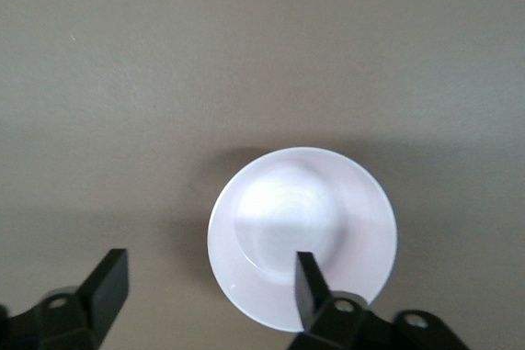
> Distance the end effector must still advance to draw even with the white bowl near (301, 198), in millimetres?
About 99 millimetres.
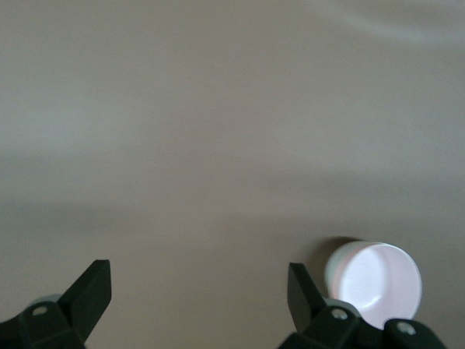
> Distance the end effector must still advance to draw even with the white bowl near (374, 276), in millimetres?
About 243 millimetres.
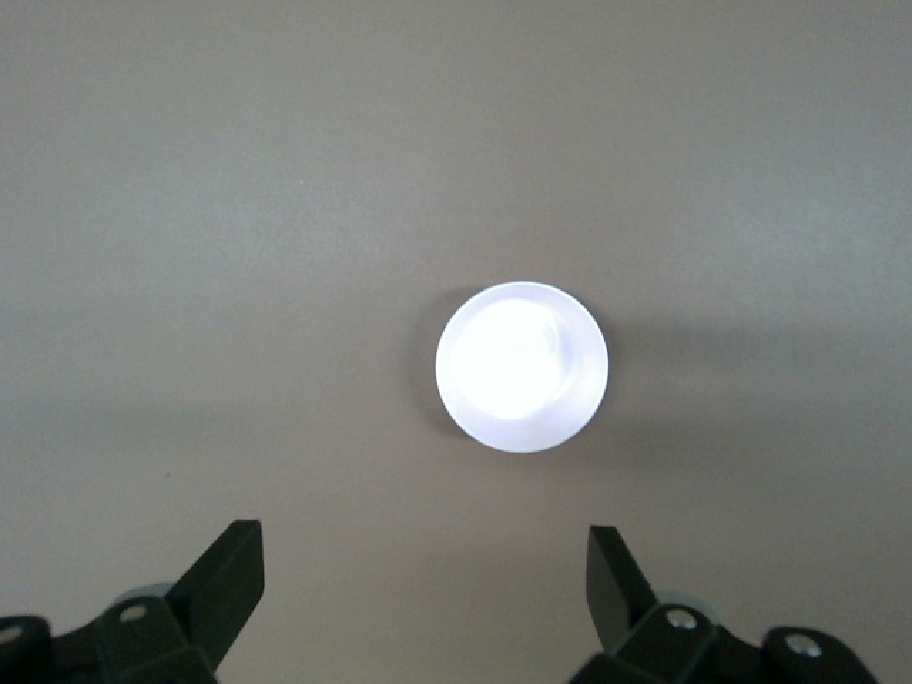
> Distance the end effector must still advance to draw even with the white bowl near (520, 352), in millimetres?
About 257 millimetres.
